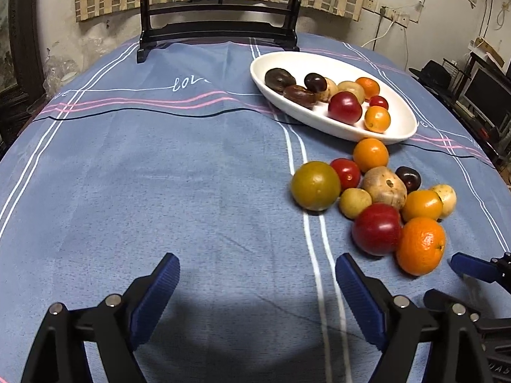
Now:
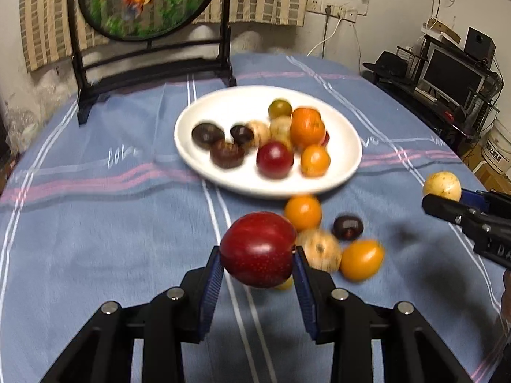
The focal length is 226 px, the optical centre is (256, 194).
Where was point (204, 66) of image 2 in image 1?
[269, 32]
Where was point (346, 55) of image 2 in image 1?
[394, 57]
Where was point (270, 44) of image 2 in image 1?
[324, 32]
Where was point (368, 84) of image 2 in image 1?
[416, 82]
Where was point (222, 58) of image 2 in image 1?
[287, 29]
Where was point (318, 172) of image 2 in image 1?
[379, 130]
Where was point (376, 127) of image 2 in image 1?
[424, 115]
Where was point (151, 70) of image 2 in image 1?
[218, 25]
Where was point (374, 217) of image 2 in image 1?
[425, 181]
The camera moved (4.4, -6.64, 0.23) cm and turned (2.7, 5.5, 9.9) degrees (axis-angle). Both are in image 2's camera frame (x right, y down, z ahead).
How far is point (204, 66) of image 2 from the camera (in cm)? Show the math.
Match in image 1: (269, 32)
Lens distortion: too large to triangulate
Depth ≈ 45.2 cm
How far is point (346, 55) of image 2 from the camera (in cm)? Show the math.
Match in image 1: (394, 57)
Lens distortion: too large to triangulate
Depth ≈ 111.6 cm
